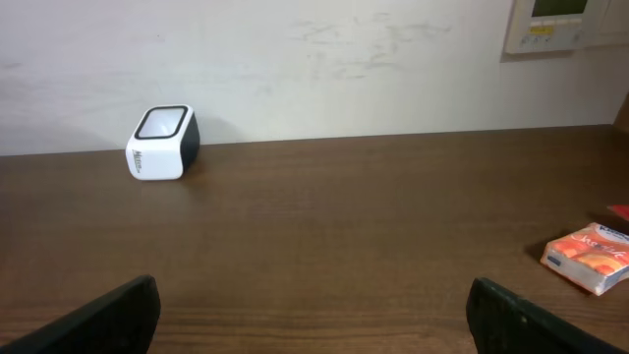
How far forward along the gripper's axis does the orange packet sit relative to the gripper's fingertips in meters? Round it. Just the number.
0.17

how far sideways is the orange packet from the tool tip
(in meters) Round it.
0.25 right

